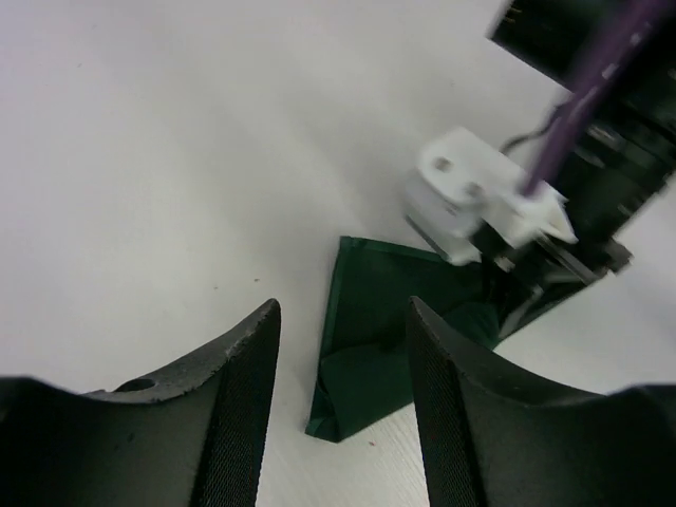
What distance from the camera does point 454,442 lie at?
3.34 inches

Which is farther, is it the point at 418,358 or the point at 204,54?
the point at 204,54

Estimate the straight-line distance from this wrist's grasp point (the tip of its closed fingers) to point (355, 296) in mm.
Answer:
163

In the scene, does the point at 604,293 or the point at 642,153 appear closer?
the point at 642,153

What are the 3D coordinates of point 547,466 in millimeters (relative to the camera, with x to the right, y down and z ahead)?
(26, 27, 52)

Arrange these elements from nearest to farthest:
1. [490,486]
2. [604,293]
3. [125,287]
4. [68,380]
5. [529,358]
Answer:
[490,486] < [68,380] < [125,287] < [529,358] < [604,293]

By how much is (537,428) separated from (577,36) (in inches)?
8.09

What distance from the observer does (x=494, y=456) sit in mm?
62

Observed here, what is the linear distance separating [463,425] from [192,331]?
0.241m

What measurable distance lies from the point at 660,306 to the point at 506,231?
27.2 centimetres

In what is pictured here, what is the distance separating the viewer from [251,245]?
316mm

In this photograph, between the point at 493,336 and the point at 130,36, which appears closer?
the point at 493,336

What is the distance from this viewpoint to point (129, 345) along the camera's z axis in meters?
0.273

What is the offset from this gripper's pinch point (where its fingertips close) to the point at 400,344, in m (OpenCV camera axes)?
(0.042, 0.045, 0.146)

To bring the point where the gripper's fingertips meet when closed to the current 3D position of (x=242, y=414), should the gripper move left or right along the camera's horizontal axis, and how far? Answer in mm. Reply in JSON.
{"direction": "left", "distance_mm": 22}

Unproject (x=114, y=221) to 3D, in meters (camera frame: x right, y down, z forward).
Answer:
(-0.171, -0.025, 0.306)

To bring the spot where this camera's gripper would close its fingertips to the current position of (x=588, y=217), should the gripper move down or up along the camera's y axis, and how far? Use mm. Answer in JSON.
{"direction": "up", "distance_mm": 39}

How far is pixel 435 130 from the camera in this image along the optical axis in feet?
1.289

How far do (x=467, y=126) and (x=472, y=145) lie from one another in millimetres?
244

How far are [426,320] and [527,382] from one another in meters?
0.046

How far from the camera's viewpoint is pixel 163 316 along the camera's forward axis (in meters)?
0.284

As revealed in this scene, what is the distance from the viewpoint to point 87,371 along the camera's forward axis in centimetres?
26.2

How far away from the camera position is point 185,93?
0.365m

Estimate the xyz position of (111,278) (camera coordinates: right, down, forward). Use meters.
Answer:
(-0.163, 0.016, 0.289)

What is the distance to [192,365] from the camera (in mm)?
88

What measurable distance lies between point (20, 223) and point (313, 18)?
0.331m

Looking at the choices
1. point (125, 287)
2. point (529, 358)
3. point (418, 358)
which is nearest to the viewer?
point (418, 358)
